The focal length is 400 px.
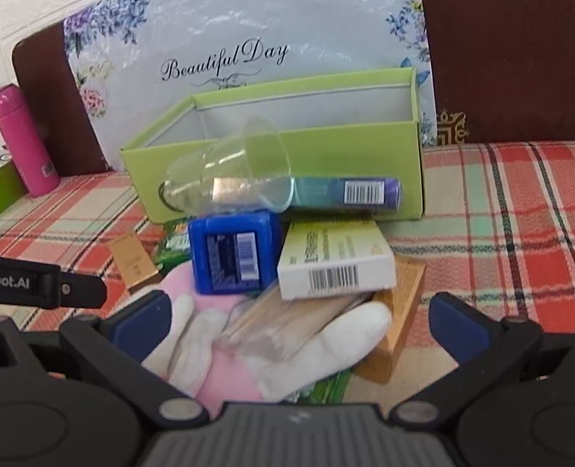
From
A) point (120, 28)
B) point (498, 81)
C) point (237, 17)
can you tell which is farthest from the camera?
point (120, 28)

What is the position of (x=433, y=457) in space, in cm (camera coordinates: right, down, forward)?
(2.0, 3.2, 4.8)

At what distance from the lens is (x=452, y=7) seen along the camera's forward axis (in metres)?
0.342

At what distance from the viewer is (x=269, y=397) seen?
19.6 centimetres

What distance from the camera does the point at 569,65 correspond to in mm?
333

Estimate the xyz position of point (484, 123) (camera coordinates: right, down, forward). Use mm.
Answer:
(223, -121, 406)

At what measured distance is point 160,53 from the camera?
0.454 meters

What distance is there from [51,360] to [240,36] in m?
0.426

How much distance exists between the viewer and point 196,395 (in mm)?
201

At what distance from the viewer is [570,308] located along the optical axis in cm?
21.5

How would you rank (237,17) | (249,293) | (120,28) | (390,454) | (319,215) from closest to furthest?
(390,454), (249,293), (319,215), (237,17), (120,28)

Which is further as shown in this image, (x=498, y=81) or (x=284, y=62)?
(x=284, y=62)

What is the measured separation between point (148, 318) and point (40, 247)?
0.410 meters

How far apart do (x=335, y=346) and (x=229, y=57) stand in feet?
1.207

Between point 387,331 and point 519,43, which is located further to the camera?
point 519,43

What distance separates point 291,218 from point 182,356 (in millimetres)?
137

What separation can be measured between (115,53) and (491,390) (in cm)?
55.4

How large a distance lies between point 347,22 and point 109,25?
0.315 m

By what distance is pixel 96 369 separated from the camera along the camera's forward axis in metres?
0.068

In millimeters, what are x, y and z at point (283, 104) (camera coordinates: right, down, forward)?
(-5, -149, 453)

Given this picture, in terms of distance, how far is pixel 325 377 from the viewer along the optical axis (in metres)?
0.195

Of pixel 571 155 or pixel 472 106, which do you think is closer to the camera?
pixel 571 155

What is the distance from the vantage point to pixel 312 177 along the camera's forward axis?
0.292 m
